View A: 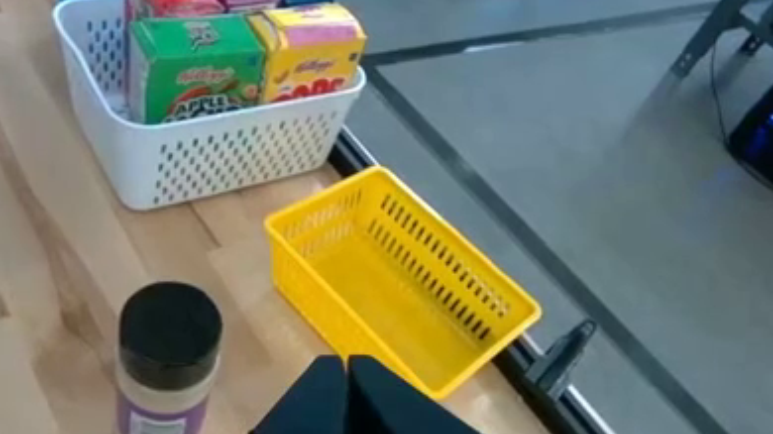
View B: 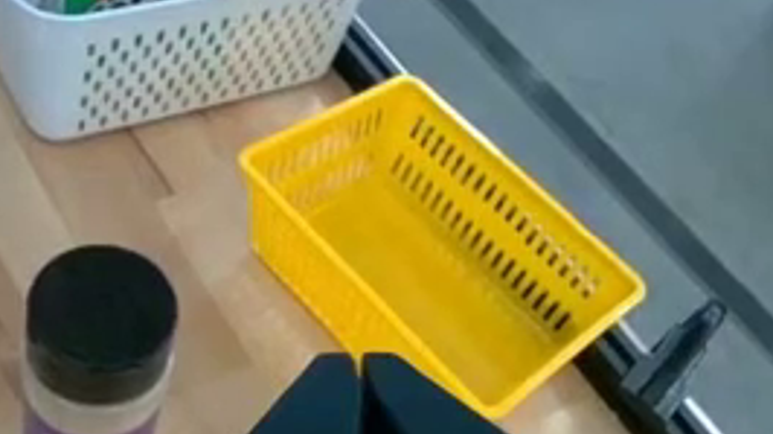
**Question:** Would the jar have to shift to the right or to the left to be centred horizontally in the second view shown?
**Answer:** right

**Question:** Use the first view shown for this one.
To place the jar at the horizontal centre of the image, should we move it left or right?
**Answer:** right

